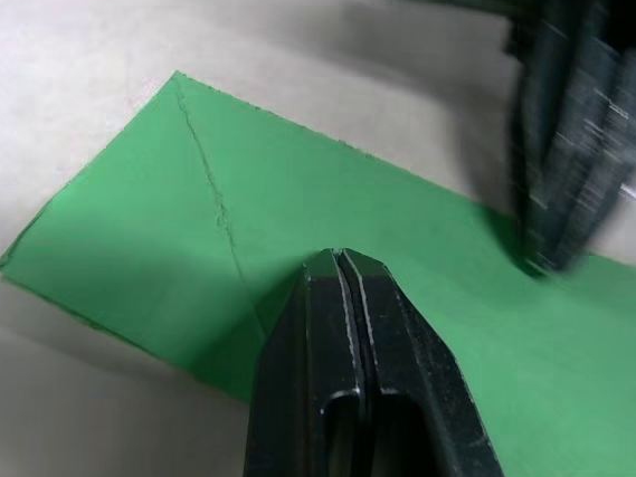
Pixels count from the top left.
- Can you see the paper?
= Yes.
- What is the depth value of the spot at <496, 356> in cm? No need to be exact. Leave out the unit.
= 10
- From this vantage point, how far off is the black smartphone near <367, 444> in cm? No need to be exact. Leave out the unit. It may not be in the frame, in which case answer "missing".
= missing
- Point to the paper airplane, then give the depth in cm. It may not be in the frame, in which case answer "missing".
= missing
